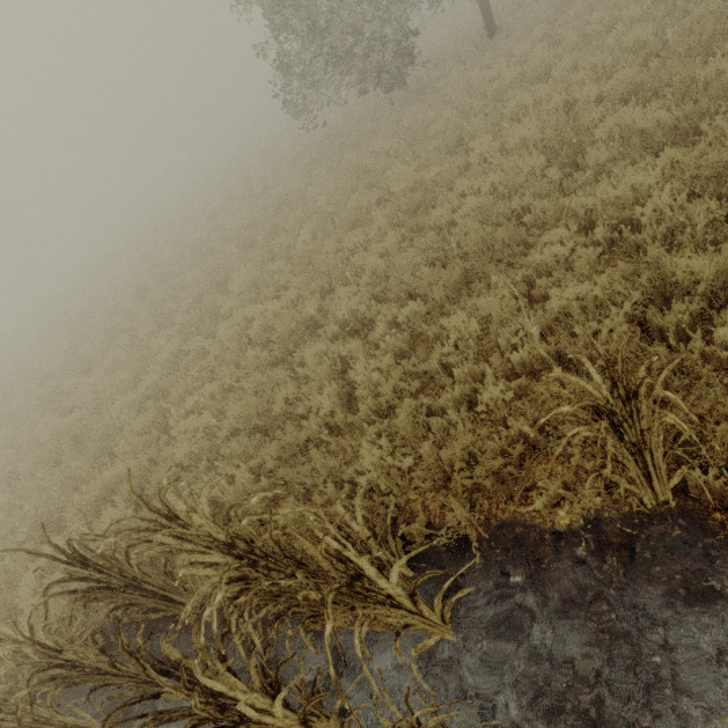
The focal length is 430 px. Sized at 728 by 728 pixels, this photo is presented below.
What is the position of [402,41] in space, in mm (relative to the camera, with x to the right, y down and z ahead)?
(1385, -11312, 14607)

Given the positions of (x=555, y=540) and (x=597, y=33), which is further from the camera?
(x=597, y=33)

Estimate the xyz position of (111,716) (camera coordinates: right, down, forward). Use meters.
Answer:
(-1.54, 2.16, 2.87)

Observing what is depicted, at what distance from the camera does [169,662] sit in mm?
3360

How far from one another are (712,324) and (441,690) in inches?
154

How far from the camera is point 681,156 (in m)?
5.08

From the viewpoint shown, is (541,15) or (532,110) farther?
(541,15)

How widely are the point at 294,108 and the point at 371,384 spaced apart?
639 inches

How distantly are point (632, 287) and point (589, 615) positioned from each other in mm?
2988

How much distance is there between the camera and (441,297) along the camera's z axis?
18.5 ft

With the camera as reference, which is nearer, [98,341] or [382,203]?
[382,203]

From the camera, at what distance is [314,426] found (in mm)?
5377

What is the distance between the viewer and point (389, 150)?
1292 cm

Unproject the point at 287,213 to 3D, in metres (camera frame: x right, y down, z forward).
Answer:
(-2.38, -4.83, 13.75)

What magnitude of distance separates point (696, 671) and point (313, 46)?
17.7 m

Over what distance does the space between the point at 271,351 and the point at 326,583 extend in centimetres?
641

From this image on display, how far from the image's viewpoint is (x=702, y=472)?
3145 millimetres

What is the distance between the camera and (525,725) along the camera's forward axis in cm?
293

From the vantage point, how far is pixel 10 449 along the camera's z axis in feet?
38.8

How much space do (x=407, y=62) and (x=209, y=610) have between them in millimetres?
18182

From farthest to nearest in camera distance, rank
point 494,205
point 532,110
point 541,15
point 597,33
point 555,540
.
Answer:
point 541,15 → point 597,33 → point 532,110 → point 494,205 → point 555,540

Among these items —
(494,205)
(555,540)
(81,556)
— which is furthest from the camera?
(494,205)
